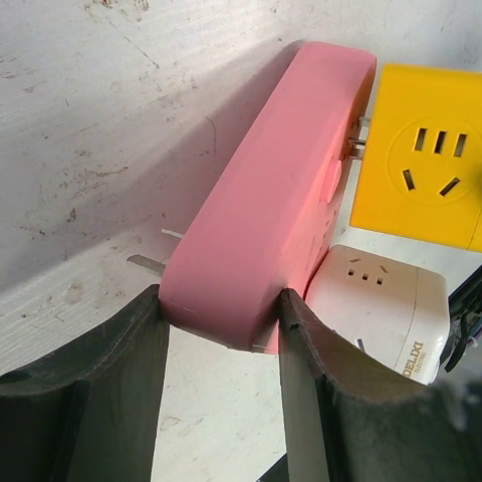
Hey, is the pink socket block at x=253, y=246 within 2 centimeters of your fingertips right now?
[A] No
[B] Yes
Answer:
A
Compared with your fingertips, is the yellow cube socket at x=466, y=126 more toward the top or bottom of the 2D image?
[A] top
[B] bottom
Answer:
A
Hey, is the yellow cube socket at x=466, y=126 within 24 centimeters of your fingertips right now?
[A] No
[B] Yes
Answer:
B
